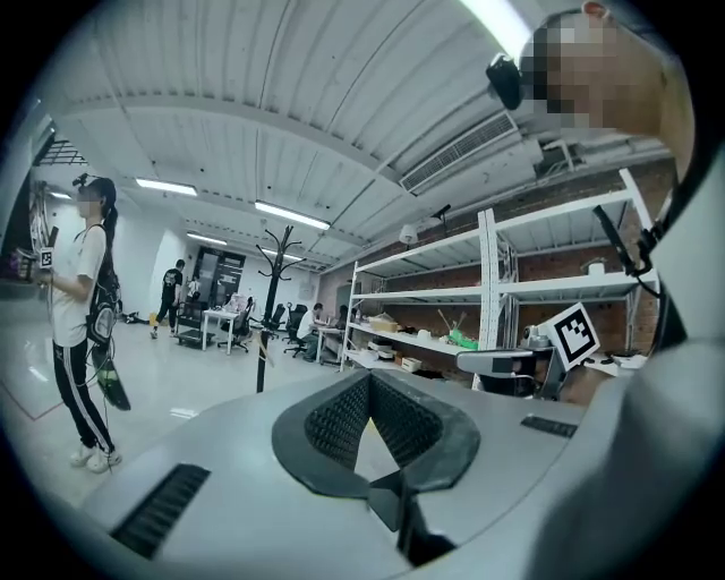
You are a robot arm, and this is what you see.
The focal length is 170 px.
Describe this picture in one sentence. A fisheye view past a dark gripper shows a bright workshop-like office with shelves, desks, a coat stand and several people, including someone close to the camera on the right.
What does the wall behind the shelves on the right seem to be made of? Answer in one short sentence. It seems to be made of brick.
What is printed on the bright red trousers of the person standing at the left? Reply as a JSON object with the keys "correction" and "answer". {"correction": "The trousers are black, not bright red.", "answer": "They have white stripes down the side."}
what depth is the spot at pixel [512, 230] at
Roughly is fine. 0.9 meters
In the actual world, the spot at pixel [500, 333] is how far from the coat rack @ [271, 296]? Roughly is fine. 1.9 meters
